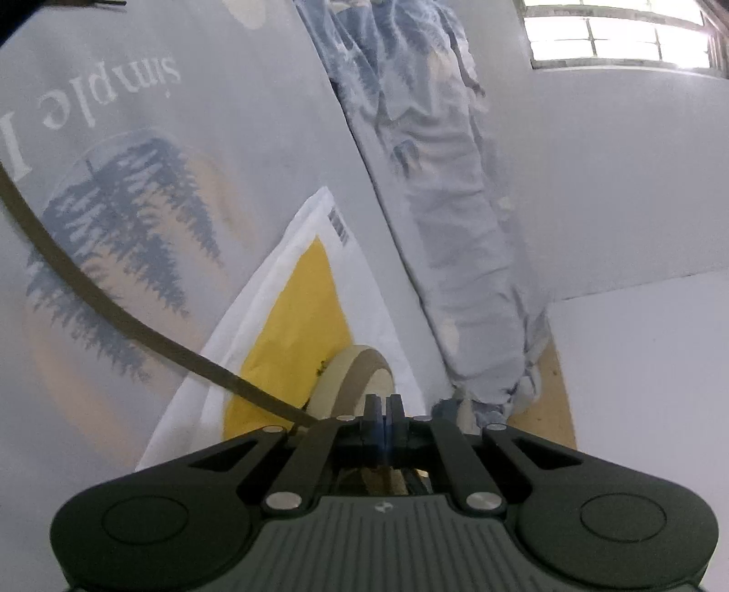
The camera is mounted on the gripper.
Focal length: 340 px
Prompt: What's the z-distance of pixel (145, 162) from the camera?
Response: Roughly 126 mm.

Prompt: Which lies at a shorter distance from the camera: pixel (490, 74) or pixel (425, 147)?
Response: I'd say pixel (425, 147).

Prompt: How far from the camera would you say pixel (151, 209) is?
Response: Approximately 132 mm.

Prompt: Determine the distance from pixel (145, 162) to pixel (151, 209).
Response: It comes to 26 mm.

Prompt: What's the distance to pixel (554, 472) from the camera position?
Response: Roughly 65 mm from the viewpoint.

